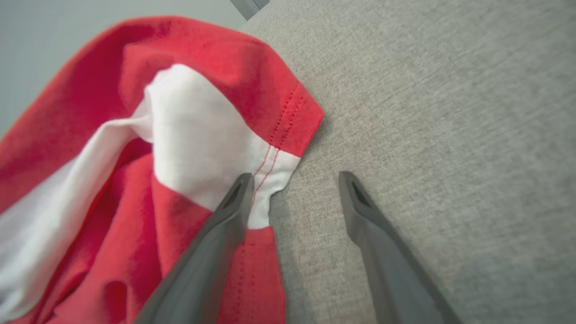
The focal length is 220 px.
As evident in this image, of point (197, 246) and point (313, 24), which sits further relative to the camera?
point (313, 24)

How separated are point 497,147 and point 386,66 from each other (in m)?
0.06

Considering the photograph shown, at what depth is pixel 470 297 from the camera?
0.06m

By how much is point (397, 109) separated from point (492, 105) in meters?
0.03

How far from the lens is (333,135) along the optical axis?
106mm

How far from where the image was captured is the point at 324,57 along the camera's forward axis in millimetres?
133

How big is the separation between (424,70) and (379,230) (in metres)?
0.07

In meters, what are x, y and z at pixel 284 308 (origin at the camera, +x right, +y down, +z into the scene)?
(-0.002, 0.058, 0.087)

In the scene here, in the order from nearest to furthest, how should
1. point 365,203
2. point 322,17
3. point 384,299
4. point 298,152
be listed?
point 384,299 → point 365,203 → point 298,152 → point 322,17

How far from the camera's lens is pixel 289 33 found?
0.556 ft

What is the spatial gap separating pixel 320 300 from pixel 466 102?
0.09 metres

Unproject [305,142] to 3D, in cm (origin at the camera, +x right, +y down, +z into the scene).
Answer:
(0.8, -0.9, 10.7)

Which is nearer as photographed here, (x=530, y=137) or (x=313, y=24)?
(x=530, y=137)

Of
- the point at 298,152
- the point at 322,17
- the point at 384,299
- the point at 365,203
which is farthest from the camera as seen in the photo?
the point at 322,17

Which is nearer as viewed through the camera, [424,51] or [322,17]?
[424,51]

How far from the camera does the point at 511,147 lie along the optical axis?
2.63 inches

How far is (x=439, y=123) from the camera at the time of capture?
3.21 inches

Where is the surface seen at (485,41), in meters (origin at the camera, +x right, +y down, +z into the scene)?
(0.077, -0.047, 0.084)

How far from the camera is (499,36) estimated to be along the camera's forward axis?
0.267 ft

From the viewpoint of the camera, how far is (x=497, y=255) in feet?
0.20

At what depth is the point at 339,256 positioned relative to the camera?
0.276ft
